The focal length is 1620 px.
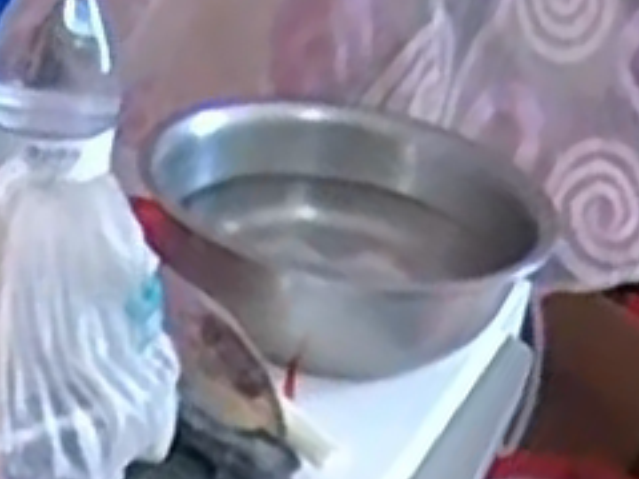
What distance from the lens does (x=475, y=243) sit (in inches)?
34.43

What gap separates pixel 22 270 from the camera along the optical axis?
1.685 feet

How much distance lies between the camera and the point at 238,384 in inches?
27.84

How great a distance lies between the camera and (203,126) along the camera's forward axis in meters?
0.842

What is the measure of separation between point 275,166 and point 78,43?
0.627 feet

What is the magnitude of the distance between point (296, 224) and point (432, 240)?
7.1cm

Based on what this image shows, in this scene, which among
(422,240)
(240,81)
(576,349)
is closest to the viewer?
(422,240)

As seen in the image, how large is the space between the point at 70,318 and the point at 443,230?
383mm

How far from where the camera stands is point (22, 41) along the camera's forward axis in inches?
28.80

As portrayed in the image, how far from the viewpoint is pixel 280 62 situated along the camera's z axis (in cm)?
91.8

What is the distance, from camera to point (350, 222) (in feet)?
2.875

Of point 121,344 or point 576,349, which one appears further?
point 576,349

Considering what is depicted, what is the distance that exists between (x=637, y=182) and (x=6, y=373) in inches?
29.36

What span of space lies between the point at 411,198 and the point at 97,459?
0.408 meters

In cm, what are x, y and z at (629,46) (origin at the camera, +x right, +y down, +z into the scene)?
(21.6, -13.6, 117.3)

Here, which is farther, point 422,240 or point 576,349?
point 576,349

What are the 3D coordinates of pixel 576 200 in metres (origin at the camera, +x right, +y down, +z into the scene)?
(0.175, -0.027, 1.148)

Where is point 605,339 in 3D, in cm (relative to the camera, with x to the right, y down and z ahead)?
(29.6, 10.3, 176.1)

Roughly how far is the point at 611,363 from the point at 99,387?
1307mm

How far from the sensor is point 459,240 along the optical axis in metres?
0.872

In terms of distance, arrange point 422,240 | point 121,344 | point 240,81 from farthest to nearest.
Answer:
1. point 240,81
2. point 422,240
3. point 121,344

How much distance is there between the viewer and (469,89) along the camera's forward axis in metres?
1.024
